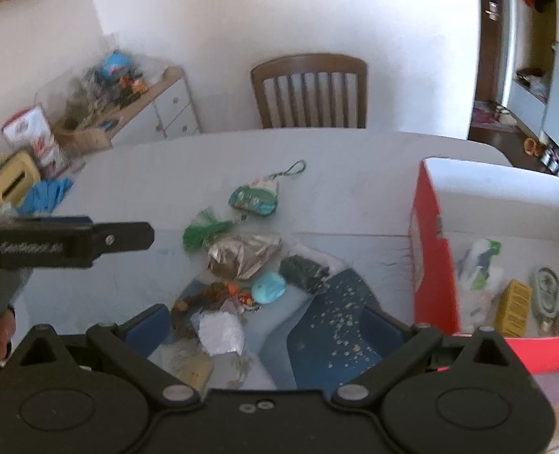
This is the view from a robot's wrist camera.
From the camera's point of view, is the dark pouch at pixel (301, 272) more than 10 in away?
yes

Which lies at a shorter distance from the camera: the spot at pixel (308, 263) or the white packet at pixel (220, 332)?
Closer: the white packet at pixel (220, 332)

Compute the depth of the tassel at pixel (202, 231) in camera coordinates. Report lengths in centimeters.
Roughly 41.0 cm from the viewpoint.

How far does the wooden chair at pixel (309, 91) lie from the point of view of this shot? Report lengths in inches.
Looks like 44.6 in.

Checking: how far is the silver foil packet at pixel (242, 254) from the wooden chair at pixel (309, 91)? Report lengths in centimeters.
Somewhere around 101.3 cm.

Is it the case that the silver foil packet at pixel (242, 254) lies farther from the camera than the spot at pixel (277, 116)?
no

